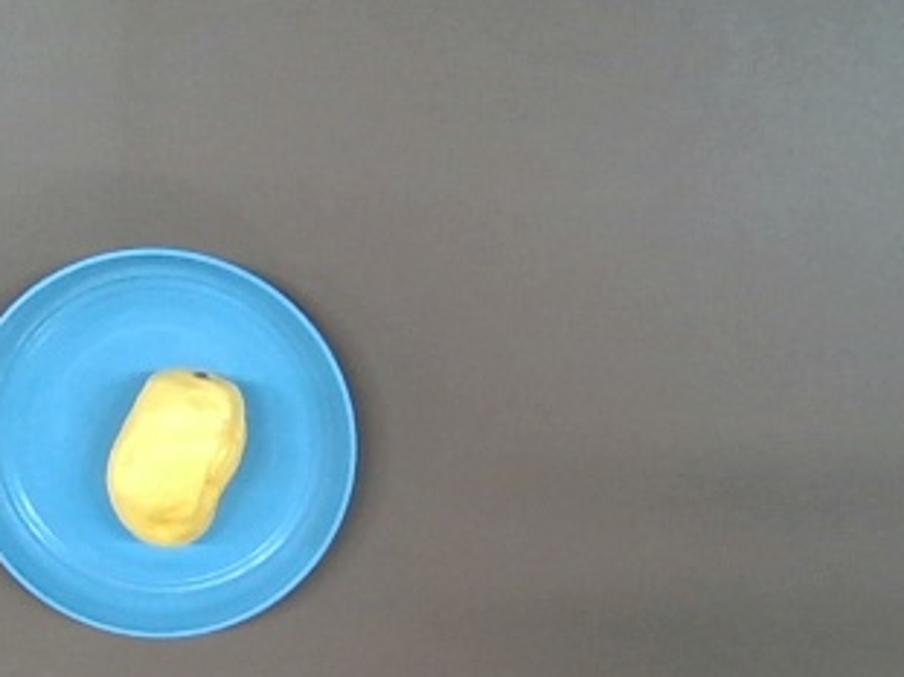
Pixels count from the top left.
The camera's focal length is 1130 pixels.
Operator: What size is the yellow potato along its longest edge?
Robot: Best guess, 8.6 cm.
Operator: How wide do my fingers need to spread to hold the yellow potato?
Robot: It's about 5.7 cm across.
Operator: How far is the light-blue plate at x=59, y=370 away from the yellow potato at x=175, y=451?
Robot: Best guess: 8.2 cm.
